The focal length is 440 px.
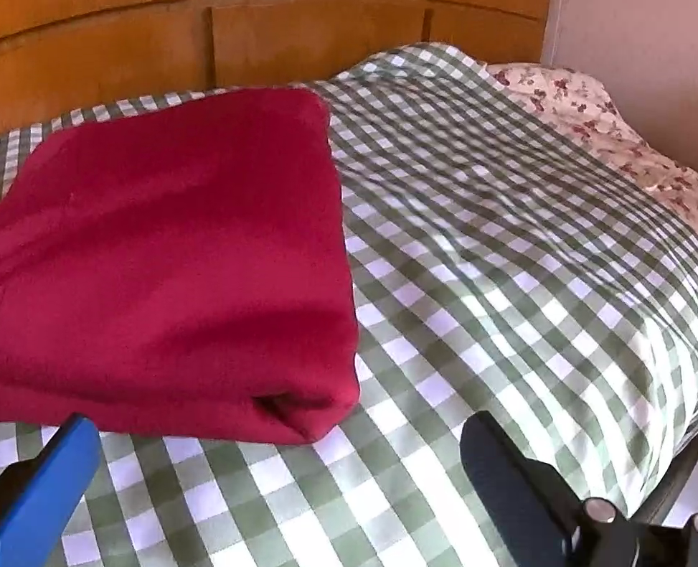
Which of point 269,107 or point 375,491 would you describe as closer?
point 375,491

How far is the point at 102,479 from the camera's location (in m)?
0.140

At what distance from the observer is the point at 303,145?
0.232 meters

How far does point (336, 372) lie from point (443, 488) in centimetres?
6.3

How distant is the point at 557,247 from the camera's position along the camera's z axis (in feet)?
1.024

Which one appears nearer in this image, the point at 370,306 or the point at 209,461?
the point at 209,461

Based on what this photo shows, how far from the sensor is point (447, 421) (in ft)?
0.598

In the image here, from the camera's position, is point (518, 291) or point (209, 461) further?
point (518, 291)

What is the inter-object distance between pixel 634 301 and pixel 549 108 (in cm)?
42.1

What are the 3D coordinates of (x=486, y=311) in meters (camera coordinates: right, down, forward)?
(0.079, 0.015, 0.246)

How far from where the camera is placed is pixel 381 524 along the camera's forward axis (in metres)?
0.144

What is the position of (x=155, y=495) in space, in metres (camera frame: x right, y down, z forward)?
(-0.069, 0.079, 0.140)

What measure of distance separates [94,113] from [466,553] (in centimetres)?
49.9

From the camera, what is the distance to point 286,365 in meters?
0.149

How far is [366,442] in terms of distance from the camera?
17.1 centimetres

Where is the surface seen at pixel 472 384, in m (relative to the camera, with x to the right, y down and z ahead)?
(0.058, 0.046, 0.199)

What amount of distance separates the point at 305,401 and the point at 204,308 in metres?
0.049

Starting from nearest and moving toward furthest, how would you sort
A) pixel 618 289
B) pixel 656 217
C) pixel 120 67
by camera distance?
pixel 618 289, pixel 656 217, pixel 120 67

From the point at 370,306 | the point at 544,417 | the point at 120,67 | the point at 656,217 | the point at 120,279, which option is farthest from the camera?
the point at 120,67

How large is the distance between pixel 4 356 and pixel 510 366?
0.229 meters

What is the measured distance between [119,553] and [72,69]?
1.731 ft

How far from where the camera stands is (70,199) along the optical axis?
0.171m

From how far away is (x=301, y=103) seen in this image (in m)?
0.281
